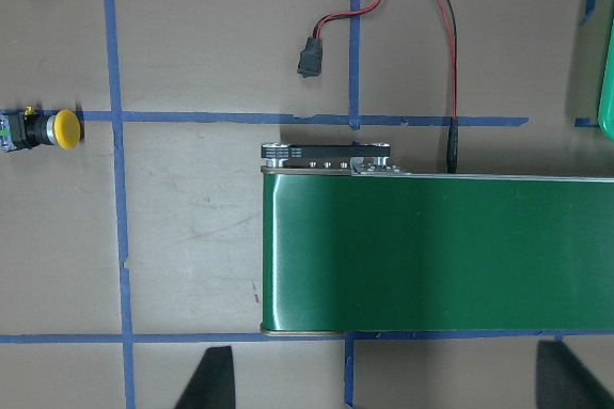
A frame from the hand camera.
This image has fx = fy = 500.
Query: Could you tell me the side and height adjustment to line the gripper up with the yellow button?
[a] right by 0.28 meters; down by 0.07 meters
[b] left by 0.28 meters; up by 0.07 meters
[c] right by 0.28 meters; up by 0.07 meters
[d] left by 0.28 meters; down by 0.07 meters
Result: [b] left by 0.28 meters; up by 0.07 meters
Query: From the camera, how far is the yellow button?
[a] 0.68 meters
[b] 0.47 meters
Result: [b] 0.47 meters
